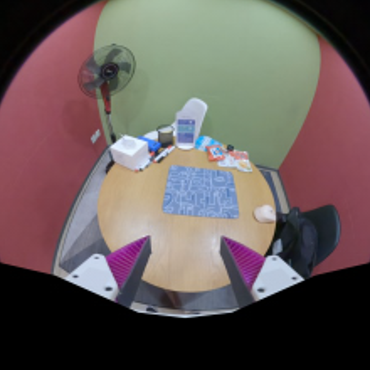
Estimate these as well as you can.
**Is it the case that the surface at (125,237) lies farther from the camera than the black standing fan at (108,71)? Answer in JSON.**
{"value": false}

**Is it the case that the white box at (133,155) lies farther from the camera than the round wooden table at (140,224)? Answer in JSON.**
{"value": true}

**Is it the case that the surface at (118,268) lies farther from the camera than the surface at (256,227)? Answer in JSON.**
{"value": false}

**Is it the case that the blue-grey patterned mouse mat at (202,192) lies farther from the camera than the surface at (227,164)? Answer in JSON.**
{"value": false}

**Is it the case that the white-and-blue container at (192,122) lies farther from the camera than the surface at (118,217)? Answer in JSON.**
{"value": true}

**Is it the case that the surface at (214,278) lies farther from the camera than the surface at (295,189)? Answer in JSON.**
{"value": false}

